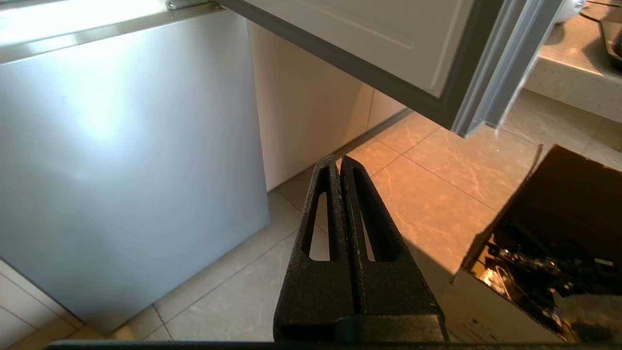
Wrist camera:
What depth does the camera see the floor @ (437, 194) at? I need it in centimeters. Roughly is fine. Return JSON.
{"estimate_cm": 127}
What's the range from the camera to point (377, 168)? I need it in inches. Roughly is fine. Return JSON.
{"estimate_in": 54}
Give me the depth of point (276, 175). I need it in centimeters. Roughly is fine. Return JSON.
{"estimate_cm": 115}
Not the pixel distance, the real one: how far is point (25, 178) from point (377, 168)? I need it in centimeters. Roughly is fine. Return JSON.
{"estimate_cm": 115}
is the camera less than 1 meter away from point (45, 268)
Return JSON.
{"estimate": true}
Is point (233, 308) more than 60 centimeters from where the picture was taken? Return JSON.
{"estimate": true}
